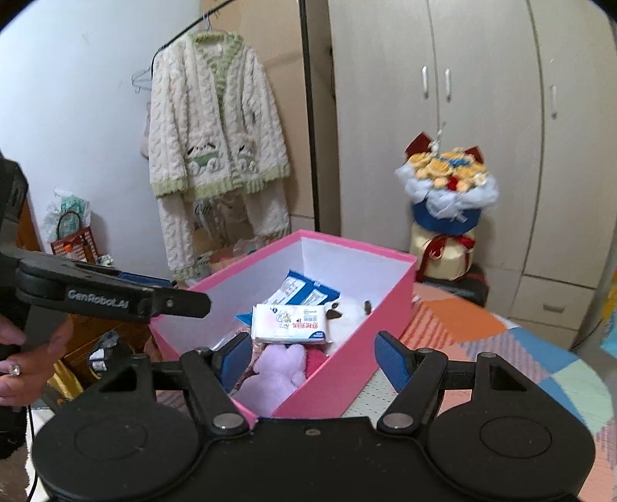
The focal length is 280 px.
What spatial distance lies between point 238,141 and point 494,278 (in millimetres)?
1068

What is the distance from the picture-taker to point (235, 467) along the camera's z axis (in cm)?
4.4

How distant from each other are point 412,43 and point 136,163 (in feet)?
4.522

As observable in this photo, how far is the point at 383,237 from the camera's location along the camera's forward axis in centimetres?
103.0

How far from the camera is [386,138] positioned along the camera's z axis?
2.821ft

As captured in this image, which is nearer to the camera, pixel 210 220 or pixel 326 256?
pixel 326 256

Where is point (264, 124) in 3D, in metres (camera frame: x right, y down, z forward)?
(-0.186, -0.578, 1.006)

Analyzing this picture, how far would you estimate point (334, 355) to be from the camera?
0.744 feet

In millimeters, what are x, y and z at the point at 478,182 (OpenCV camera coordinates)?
(398, -217, 582)

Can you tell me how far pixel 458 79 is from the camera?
2.127 ft

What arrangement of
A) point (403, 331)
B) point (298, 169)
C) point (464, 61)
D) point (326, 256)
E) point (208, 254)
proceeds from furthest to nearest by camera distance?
1. point (208, 254)
2. point (298, 169)
3. point (464, 61)
4. point (326, 256)
5. point (403, 331)

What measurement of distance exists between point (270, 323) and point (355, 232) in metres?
0.820

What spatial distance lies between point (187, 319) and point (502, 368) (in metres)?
0.341

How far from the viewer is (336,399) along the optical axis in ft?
0.847

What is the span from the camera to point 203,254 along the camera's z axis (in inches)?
54.20

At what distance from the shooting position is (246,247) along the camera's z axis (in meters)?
1.219

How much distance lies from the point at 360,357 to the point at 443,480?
246 mm

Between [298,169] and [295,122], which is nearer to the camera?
[295,122]

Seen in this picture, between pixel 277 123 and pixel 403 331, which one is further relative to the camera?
pixel 277 123

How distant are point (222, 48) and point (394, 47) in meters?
0.626

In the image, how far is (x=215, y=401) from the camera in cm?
6.3

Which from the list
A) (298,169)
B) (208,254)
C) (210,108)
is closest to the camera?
(210,108)

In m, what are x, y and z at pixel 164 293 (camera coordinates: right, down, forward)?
(-0.082, 0.011, 0.144)
